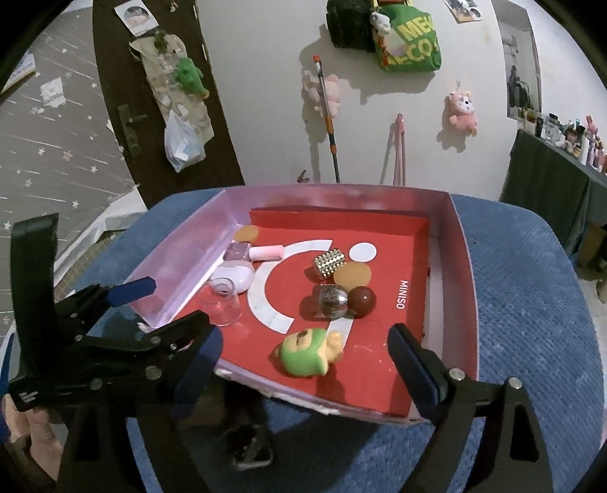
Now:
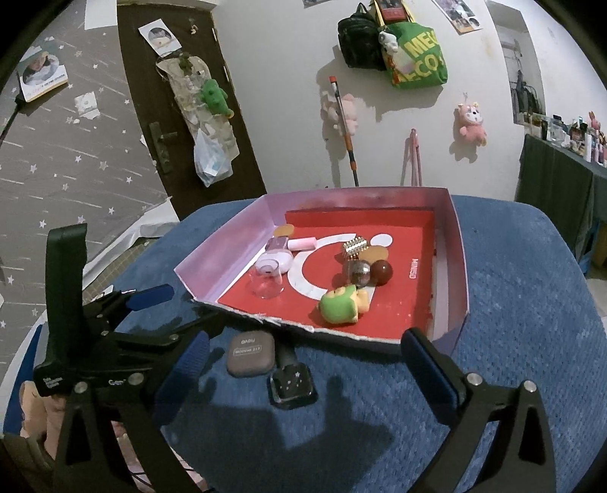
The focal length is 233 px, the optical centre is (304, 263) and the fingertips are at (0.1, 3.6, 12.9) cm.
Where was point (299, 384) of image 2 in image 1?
[257, 452]
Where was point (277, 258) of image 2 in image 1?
[233, 276]
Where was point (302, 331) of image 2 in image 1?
[258, 391]
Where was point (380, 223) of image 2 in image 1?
[362, 228]
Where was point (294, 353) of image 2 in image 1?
[250, 411]
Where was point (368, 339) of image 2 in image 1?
[340, 414]
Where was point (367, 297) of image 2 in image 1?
[341, 340]
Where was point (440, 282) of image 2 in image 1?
[434, 315]
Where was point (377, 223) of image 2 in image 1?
[358, 229]
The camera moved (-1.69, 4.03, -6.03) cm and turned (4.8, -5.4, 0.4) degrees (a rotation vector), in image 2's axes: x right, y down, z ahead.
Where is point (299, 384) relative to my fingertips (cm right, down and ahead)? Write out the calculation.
In image 1: (257, 452)
Lens distortion: too large to triangulate
Estimated depth ≈ 16.8 cm
Right of the camera ≈ -0.3 cm
Down from the camera ≈ 9.7 cm
From the fingertips = (right, down, depth) − fingertips = (-0.3, 9.7, 16.8) − (0.1, 3.6, 12.9) = (-0.4, 6.1, 3.9) cm
If I closed now, would that point be between the fingertips? no
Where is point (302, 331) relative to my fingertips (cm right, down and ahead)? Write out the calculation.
In image 1: (258, 391)
Lens distortion: too large to triangulate
Estimated depth ≈ 20.5 cm
Right of the camera ≈ -0.1 cm
Down from the camera ≈ 6.2 cm
From the fingertips = (right, down, depth) − fingertips = (-0.1, 6.2, 20.5) − (0.1, 3.6, 12.9) = (-0.2, 2.6, 7.6) cm
If I closed now, would that point be between the fingertips? no
